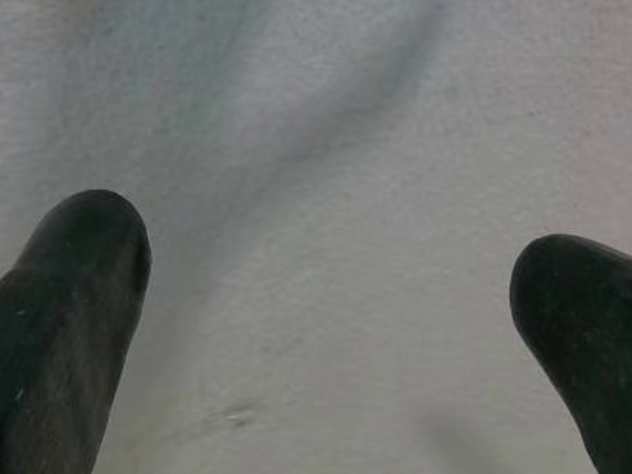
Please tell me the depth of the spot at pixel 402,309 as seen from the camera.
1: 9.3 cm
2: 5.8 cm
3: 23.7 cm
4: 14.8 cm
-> 3
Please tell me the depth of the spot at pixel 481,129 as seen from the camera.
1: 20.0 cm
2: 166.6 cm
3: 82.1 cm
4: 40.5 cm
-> 1
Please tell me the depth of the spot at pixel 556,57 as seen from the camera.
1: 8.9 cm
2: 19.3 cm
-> 2
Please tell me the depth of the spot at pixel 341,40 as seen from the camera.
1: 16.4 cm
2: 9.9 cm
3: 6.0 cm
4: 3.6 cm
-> 1
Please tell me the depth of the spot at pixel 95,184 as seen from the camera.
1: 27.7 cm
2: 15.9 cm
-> 2
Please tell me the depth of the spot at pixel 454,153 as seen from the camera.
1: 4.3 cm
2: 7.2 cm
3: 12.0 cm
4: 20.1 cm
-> 4
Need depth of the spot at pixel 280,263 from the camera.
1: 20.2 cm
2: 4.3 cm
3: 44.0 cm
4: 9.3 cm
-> 1
